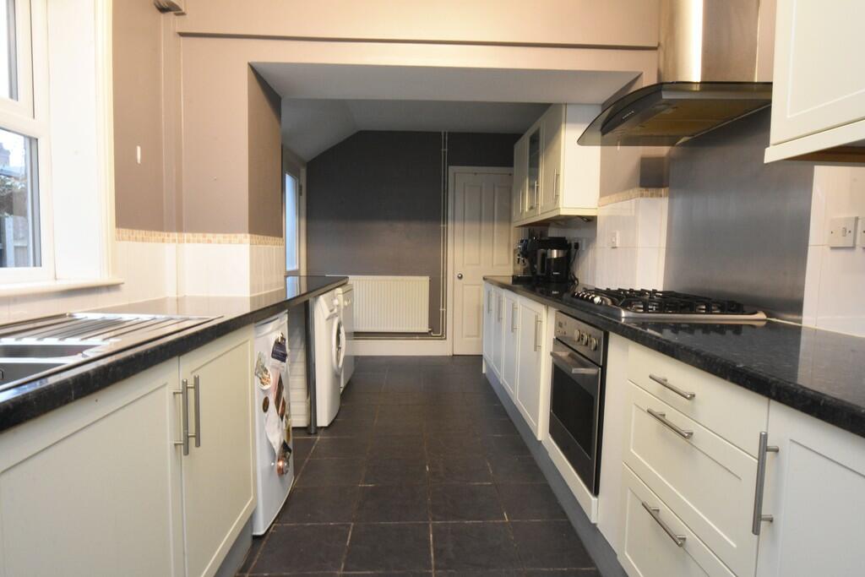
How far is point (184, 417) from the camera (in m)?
1.151
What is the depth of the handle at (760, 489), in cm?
85.3
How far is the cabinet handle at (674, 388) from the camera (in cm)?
108.7
